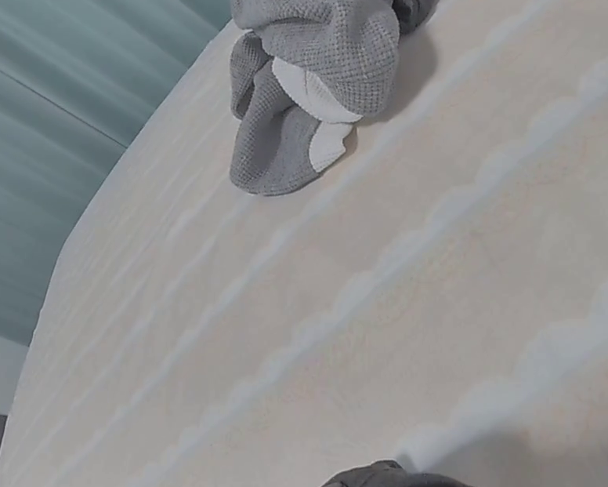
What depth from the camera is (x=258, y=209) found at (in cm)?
28.9

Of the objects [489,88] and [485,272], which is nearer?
[485,272]

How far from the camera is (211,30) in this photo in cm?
129.8

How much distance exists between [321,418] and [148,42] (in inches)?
57.76

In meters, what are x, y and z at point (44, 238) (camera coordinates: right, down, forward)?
(-1.236, -0.040, 1.777)

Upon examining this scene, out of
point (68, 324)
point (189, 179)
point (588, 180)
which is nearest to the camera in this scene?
point (588, 180)

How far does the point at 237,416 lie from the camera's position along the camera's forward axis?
0.658 feet

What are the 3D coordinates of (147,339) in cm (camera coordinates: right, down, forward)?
(-13.8, 8.2, 34.2)

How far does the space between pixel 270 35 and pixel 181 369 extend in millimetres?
228

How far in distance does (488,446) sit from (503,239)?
72 mm

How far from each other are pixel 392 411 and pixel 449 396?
23 millimetres

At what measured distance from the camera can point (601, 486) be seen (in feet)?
0.252

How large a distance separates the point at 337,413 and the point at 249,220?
0.559 ft

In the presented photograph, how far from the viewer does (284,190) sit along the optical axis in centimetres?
26.5

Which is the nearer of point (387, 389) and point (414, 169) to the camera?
point (387, 389)

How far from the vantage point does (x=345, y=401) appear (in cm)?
15.5

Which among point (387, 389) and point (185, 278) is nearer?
point (387, 389)

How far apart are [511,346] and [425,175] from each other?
93mm

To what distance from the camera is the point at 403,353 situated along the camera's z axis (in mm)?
146

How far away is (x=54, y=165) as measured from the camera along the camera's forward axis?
1546 mm

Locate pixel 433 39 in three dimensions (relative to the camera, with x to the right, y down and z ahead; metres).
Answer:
(0.079, -0.130, 0.236)

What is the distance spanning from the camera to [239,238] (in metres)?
0.292

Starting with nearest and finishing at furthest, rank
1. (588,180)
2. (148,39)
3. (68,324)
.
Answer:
(588,180) → (68,324) → (148,39)
